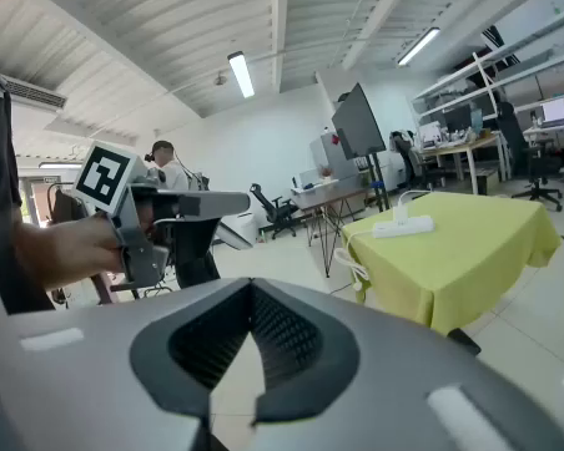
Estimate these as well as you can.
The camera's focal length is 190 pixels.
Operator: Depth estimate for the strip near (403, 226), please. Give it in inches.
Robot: 25.5 in
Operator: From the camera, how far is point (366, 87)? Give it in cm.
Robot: 317.5 cm
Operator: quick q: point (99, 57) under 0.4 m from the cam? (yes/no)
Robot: no
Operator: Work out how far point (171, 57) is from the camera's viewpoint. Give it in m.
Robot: 1.442 m
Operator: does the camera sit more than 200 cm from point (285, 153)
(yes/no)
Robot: yes
